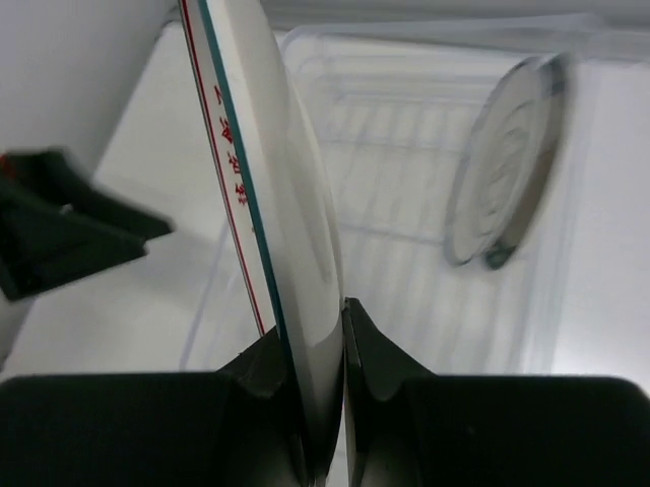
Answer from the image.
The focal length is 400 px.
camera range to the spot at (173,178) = 59.3 centimeters
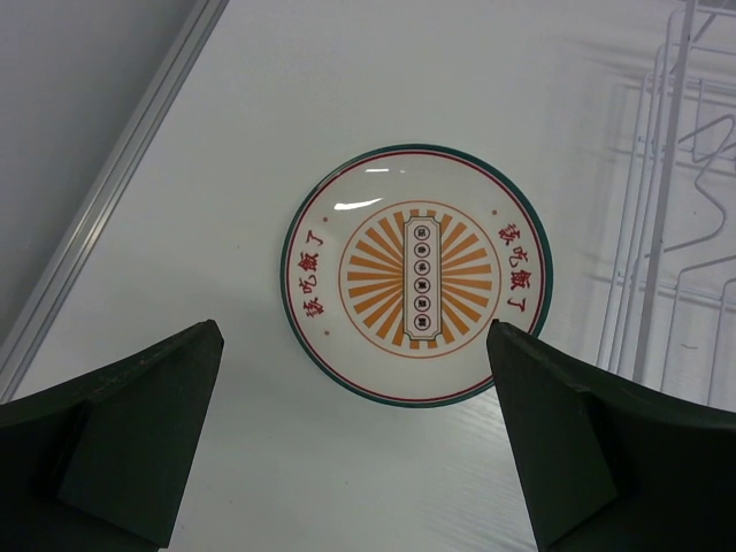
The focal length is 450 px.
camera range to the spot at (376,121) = 39.0 centimeters
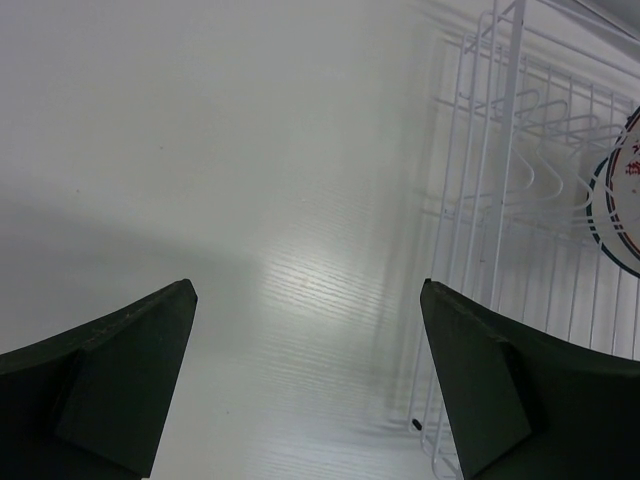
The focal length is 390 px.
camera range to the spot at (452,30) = 38.8 centimeters
